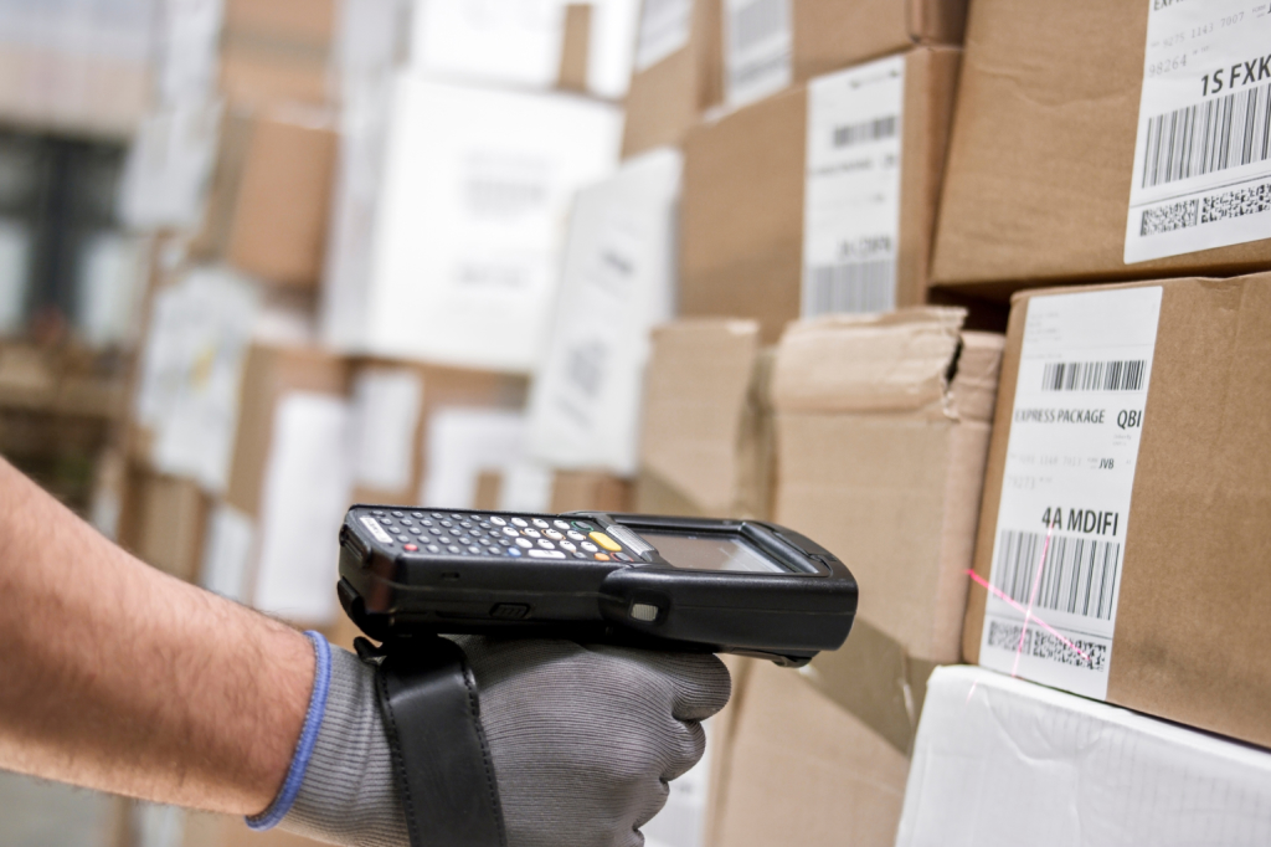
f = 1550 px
Ranking the glove cuff at pixel (x=305, y=740) and the white paper sheet on box at pixel (x=606, y=318) by depth, the farther comes out as the white paper sheet on box.
The 3D distance between the black handheld barcode scanner at pixel (x=595, y=579) and the glove cuff at pixel (x=305, y=740) comes to 13.6 centimeters.
The white shipping label at pixel (x=1068, y=488) sits 66.8 centimeters from the camera.
Subtracting the depth of the black handheld barcode scanner at pixel (x=595, y=579) from that of the spot at (x=466, y=226) gives 74.5 centimeters.
The spot at (x=543, y=54) and the spot at (x=790, y=211) differ in depth, and the closer of them is the spot at (x=790, y=211).
A string stretched from the white shipping label at pixel (x=1068, y=488) to the white paper sheet on box at pixel (x=606, y=318) would measure 45.6 centimeters.
The image puts the spot at (x=955, y=211) at a depth of 74.6 centimeters.
